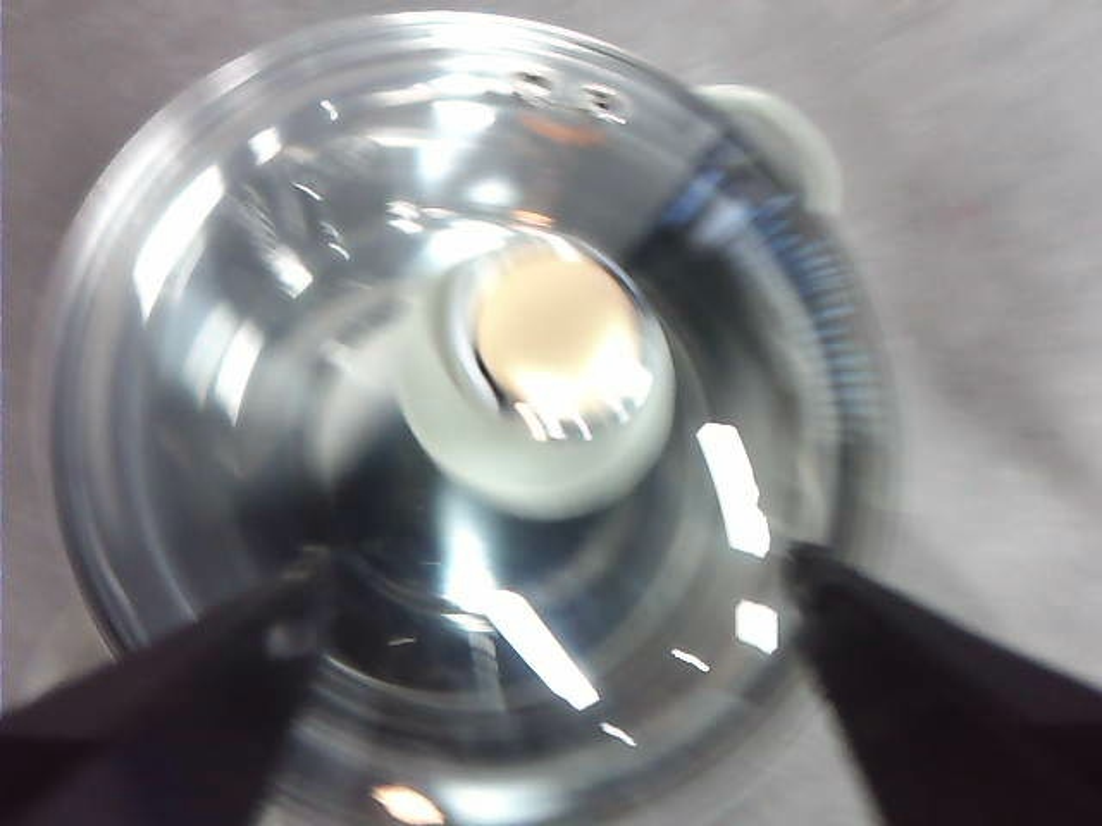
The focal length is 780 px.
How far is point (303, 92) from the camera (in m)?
0.24
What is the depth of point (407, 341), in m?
0.18
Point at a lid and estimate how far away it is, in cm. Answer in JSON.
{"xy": [445, 308], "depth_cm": 17.3}
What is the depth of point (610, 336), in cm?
17.6
